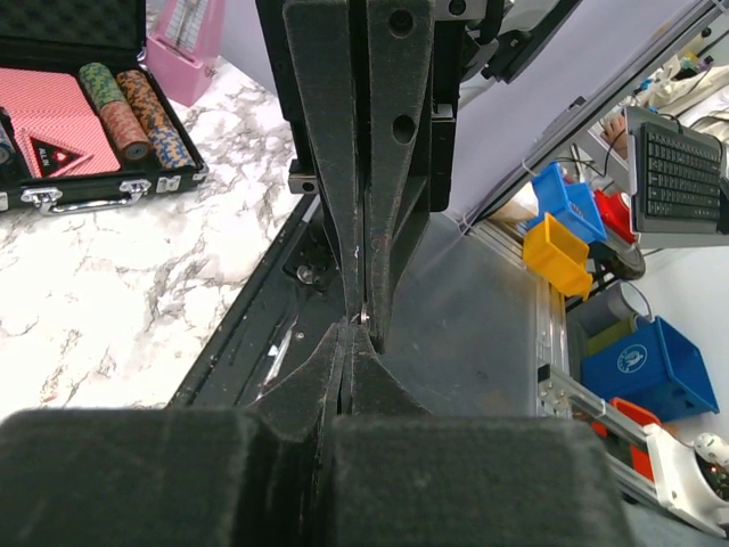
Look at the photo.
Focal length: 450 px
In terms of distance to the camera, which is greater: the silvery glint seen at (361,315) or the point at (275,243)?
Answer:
the point at (275,243)
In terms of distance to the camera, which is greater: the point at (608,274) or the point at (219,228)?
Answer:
the point at (608,274)
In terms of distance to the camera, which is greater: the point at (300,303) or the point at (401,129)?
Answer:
the point at (300,303)
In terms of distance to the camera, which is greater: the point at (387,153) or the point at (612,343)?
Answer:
the point at (612,343)
